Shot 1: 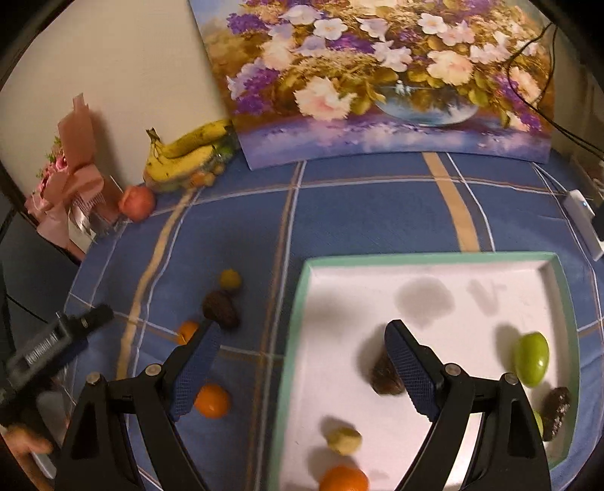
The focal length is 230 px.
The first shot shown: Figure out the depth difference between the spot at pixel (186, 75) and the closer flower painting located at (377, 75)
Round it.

0.06 m.

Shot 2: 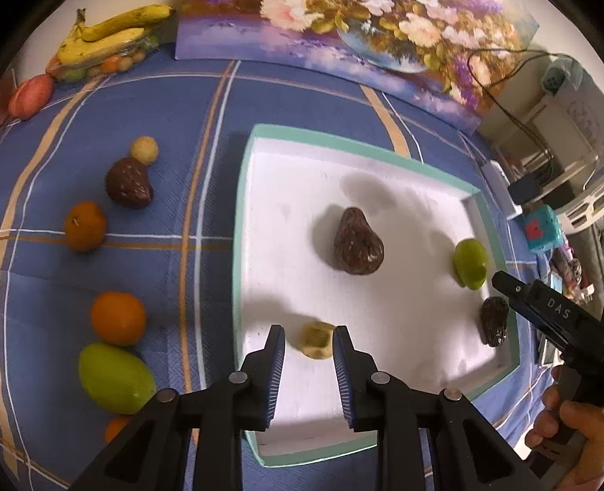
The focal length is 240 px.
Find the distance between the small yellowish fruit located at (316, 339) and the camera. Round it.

0.13 m.

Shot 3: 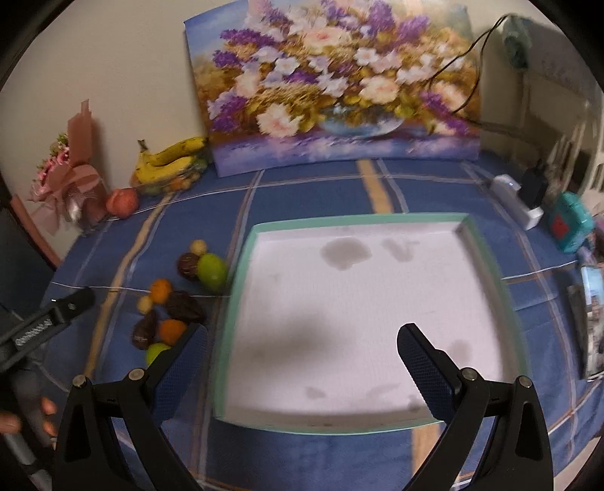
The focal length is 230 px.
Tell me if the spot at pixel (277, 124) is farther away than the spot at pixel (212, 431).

Yes.

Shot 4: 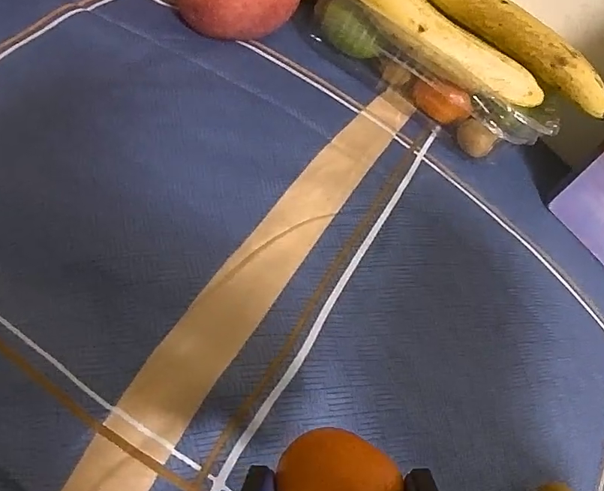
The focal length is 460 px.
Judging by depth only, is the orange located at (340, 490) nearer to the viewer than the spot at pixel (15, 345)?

Yes.

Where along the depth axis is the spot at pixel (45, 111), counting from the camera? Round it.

0.20 m.

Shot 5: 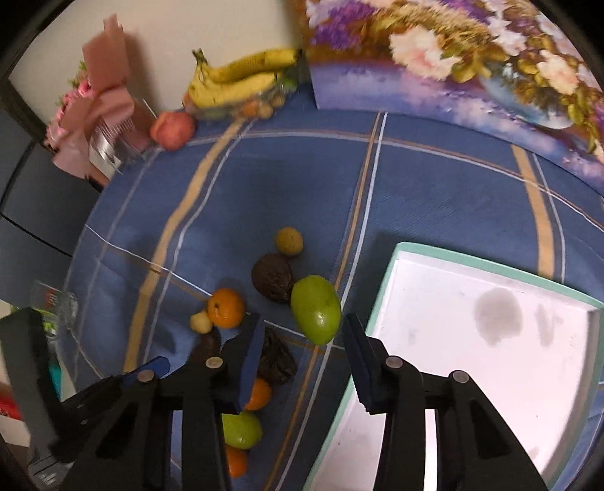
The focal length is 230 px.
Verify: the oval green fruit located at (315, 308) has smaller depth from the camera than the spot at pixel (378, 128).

Yes.

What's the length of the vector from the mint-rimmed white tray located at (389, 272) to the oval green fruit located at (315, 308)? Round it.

0.06 m.

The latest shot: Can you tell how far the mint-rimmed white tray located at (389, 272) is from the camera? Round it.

0.15 m.

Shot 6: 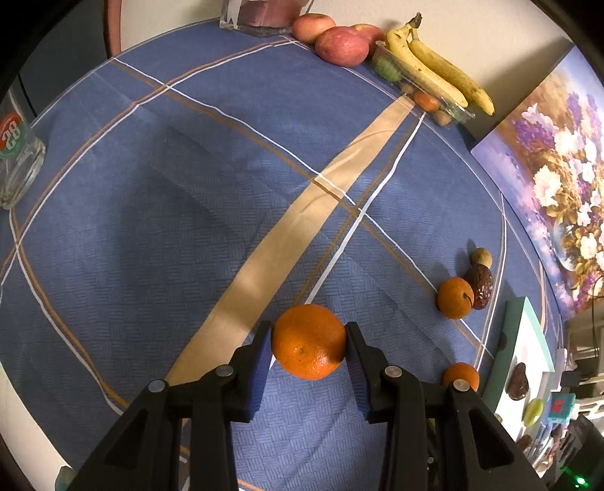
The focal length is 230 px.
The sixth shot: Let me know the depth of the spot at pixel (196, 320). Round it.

0.12 m.

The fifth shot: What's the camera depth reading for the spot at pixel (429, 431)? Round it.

0.12 m.

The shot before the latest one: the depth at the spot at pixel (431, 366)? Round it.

0.14 m.

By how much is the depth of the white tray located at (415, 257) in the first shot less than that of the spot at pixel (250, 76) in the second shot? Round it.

0.06 m.

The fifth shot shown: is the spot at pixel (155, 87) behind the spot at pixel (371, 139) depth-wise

Yes.

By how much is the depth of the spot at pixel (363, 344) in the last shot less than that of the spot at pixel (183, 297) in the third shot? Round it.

0.15 m.

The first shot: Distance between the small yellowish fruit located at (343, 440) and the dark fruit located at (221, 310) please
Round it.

0.16 m.

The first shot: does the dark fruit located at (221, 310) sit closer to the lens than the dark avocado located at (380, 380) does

No.

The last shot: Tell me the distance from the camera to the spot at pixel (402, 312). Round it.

0.16 m.

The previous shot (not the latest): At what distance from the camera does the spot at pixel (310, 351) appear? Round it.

0.18 m.

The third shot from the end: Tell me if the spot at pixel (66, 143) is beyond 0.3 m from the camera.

No.

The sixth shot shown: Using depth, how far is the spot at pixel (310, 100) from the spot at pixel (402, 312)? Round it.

0.22 m.

